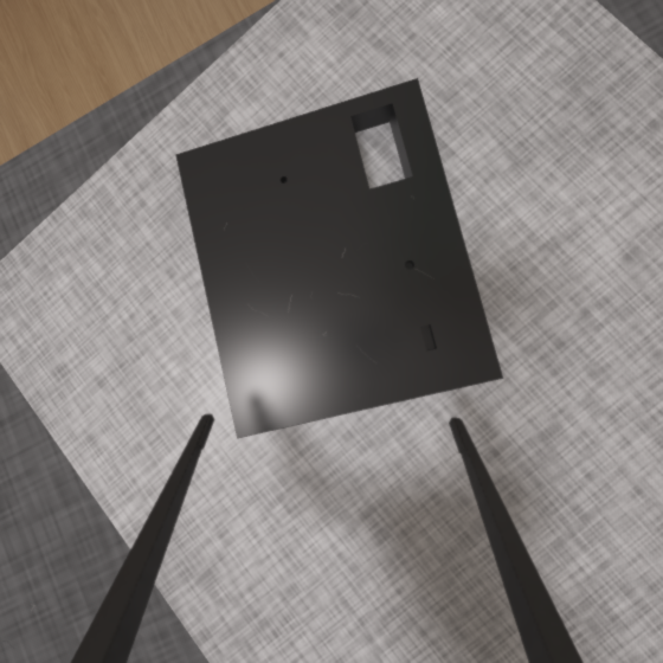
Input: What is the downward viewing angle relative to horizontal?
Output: Approx. 84 degrees.
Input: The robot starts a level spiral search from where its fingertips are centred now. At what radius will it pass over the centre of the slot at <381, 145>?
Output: Approx. 5.8 inches.
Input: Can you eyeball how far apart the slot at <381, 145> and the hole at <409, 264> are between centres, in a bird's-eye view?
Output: Approx. 2.8 inches.
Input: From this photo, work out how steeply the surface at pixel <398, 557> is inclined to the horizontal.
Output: Approx. 0 degrees.
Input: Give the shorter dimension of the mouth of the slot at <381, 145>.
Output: Approx. 1.0 inches.
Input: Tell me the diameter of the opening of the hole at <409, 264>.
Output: Approx. 0.2 inches.
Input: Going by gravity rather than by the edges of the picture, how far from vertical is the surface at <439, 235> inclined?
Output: Approx. 90 degrees.
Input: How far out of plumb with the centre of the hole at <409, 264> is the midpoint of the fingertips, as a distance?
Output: Approx. 3.4 inches.
